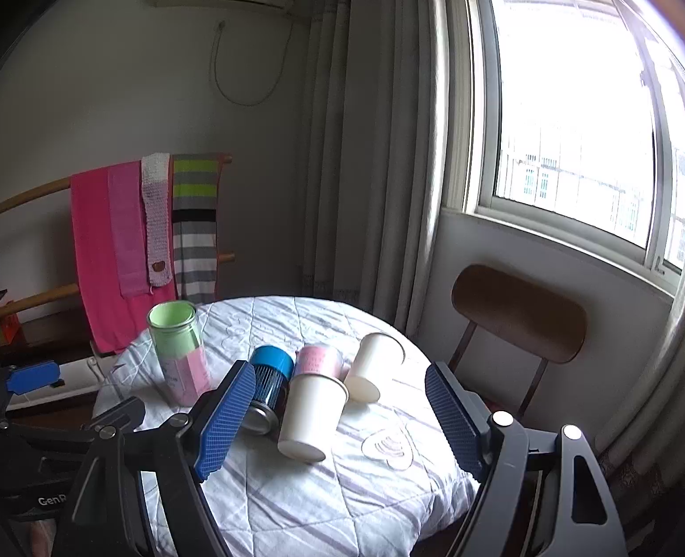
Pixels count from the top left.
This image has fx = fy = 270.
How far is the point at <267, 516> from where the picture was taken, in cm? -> Seen from the camera, the point at <267, 516> lies at a depth of 17.4 cm.
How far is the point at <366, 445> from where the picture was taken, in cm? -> Seen from the camera, the point at <366, 445> lies at a depth of 27.1 cm.
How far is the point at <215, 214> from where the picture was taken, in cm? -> Seen from the camera, the point at <215, 214> lies at a depth of 107.9 cm.
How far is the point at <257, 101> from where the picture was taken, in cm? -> Seen from the camera, the point at <257, 101> lies at a depth of 125.4 cm.
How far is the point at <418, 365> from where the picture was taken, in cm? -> Seen from the camera, the point at <418, 365> lies at a depth of 41.9 cm.
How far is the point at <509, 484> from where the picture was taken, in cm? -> Seen from the camera, the point at <509, 484> lies at a depth of 4.2 cm.
